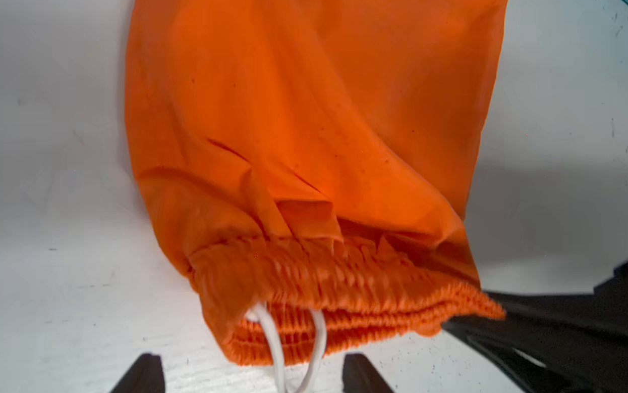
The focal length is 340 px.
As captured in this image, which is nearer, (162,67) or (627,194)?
(162,67)

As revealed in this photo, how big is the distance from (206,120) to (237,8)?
2.60 inches

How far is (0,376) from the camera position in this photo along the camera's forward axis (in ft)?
0.48

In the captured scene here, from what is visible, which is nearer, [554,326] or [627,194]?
[554,326]

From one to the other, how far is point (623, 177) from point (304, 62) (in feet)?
1.38

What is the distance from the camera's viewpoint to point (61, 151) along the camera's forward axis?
159mm

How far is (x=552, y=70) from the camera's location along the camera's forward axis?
0.38m

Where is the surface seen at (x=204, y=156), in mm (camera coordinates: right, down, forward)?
(-60, -20, 176)

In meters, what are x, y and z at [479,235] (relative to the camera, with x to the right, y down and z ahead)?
(0.137, 0.030, 0.319)

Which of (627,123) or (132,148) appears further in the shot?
(627,123)

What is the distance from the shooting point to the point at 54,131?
0.16 metres

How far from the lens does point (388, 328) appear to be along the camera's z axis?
19.1 cm

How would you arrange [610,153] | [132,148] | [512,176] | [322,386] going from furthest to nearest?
[610,153]
[512,176]
[322,386]
[132,148]

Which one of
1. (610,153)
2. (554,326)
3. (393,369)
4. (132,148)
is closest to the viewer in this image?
(132,148)

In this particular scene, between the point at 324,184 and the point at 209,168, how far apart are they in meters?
0.07

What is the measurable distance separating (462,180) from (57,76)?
291 mm

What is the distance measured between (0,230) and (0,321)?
42 millimetres

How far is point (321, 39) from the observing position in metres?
0.23

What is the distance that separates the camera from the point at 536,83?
369mm

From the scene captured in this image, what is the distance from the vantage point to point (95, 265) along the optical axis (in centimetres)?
16.7

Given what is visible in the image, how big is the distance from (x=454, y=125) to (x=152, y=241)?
0.24m

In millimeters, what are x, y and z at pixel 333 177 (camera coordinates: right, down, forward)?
(10, -12, 217)

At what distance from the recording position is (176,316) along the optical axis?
18.9 centimetres
